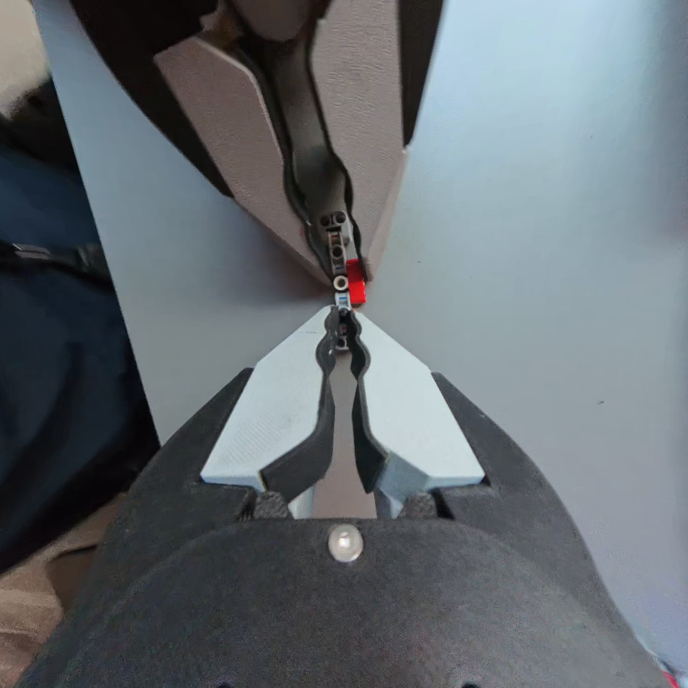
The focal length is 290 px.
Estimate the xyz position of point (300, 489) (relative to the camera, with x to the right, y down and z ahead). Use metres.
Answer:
(-0.011, 0.036, 0.071)

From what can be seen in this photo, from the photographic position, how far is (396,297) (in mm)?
156

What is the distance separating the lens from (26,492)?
21.6 centimetres

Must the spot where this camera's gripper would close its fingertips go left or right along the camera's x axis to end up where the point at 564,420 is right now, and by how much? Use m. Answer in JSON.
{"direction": "right", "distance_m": 0.115}

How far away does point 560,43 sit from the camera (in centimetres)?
12.4

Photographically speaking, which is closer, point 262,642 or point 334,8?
point 262,642

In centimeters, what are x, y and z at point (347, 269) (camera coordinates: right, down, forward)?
(0.2, -3.9, 15.1)

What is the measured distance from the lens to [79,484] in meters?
0.27

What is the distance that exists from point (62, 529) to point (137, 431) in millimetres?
243

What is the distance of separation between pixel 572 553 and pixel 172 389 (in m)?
0.21

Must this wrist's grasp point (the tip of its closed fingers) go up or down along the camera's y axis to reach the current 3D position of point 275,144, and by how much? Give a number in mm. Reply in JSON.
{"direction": "up", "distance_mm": 53}

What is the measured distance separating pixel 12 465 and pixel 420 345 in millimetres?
286

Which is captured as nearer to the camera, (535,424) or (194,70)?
(194,70)

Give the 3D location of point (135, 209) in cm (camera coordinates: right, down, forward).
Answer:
(-12.7, -8.2, 17.6)

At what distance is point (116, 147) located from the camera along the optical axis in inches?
6.74

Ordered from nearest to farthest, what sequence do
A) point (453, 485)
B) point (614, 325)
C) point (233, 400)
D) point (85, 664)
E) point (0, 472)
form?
point (85, 664)
point (453, 485)
point (233, 400)
point (614, 325)
point (0, 472)

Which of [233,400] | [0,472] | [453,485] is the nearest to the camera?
[453,485]

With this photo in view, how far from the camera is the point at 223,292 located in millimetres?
176

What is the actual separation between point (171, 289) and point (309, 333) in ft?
0.39

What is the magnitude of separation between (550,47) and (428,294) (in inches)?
4.52

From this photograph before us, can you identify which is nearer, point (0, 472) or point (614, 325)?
point (614, 325)

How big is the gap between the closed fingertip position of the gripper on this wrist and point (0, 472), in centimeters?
25.2

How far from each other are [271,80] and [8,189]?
206 mm

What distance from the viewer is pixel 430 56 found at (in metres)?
0.08

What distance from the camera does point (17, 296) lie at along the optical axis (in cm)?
19.4

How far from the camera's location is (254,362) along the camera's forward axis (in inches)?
7.07

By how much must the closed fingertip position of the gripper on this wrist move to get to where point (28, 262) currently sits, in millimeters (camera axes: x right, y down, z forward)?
(-217, -42, 46)
